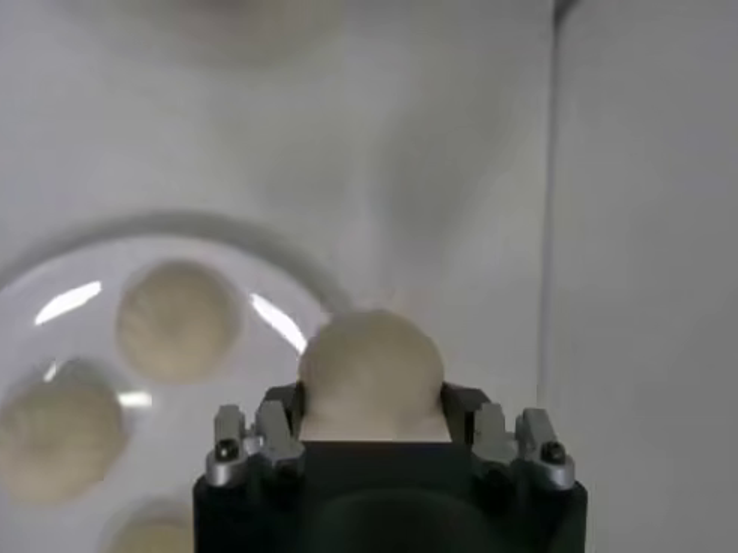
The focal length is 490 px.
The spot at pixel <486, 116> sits 500 millimetres from the camera.
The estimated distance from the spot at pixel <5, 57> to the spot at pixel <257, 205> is 230 millimetres.
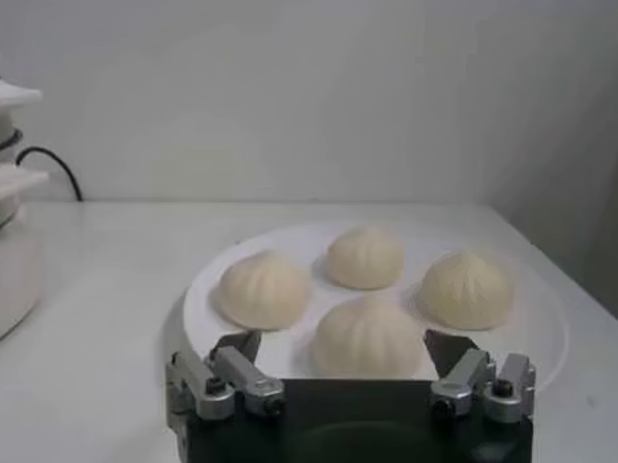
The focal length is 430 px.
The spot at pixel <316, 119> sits 626 millimetres from the camera.
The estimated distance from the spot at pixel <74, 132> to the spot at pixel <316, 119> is 348 millimetres.
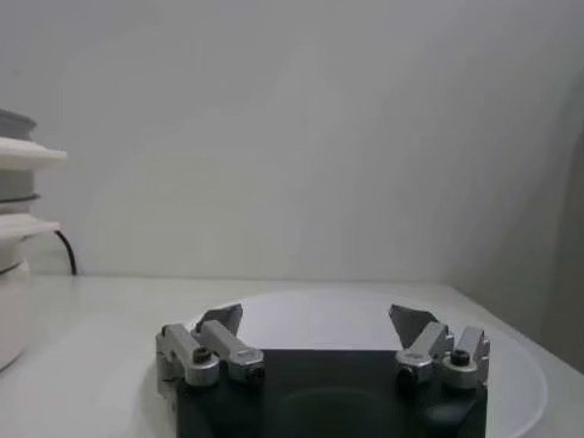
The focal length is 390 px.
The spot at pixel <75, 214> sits 654 millimetres from the camera.
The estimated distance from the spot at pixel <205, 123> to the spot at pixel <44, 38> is 280 millimetres.
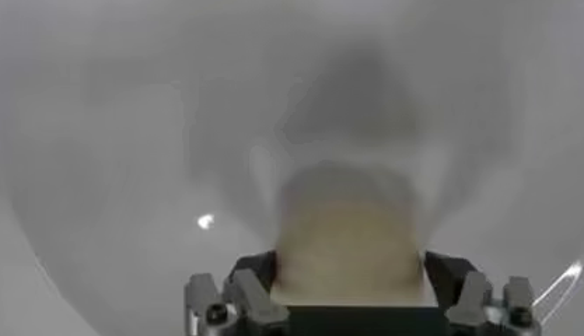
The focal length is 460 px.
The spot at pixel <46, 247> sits 224 millimetres from the camera.
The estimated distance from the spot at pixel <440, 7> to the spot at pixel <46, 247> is 225 millimetres.
